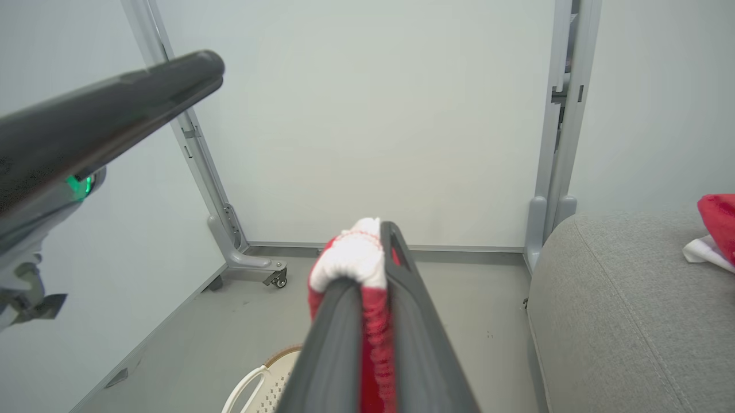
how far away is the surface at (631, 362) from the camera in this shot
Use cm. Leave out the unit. 24.7
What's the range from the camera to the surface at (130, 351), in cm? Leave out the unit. 61.9
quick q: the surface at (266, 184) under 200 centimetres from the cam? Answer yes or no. Yes
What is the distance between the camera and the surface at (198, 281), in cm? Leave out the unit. 79.9
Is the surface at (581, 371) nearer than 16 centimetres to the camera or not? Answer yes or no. No
